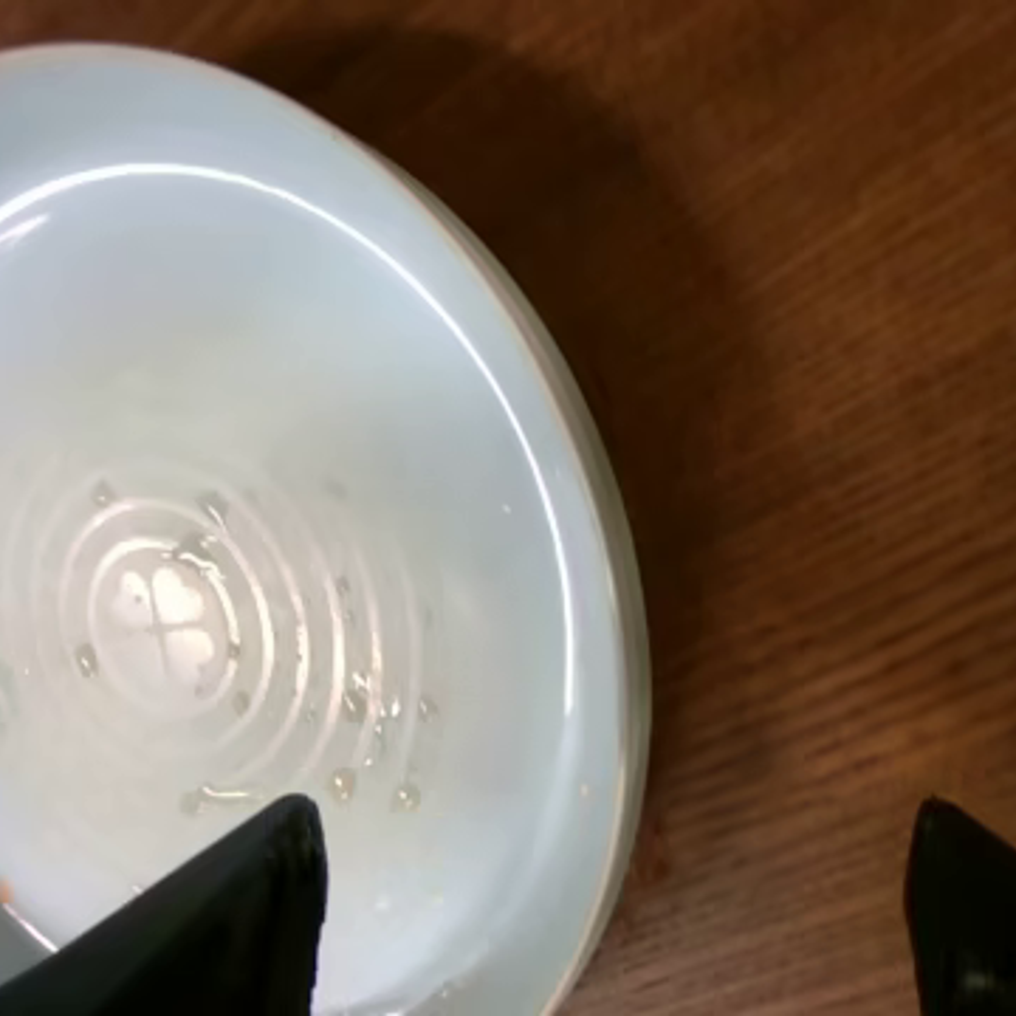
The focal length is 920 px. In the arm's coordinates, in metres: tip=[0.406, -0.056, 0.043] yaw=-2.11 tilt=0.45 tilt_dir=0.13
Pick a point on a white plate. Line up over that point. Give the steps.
White plate: pixel (176, 517)
Going straight down, the gripper lands at: (716, 694)
Offset right in the picture ≈ -0.099 m
Offset up in the picture ≈ 0.026 m
Picture right, in the arm's axes = (cos(yaw), sin(yaw)) = (cos(-2.11), sin(-2.11)) = (-0.513, -0.858)
Picture up, in the arm's axes = (-sin(yaw), cos(yaw)) = (0.858, -0.513)
Move = offset right × picture right + offset up × picture up = -0.099 × (-0.513, -0.858) + 0.026 × (0.858, -0.513) = (0.073, 0.072) m
Target = tip + move = (0.406, -0.056) + (0.073, 0.072) = (0.479, 0.016) m
Length of the move = √(0.073² + 0.072²) = 0.103 m
Lined up to begin with (within 0.02 m)? 0.103 ≥ 0.02, so no
